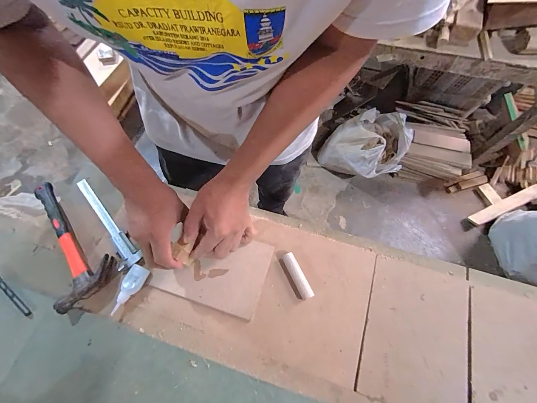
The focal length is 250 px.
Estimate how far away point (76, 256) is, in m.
0.442
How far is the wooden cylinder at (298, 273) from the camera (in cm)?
41.9
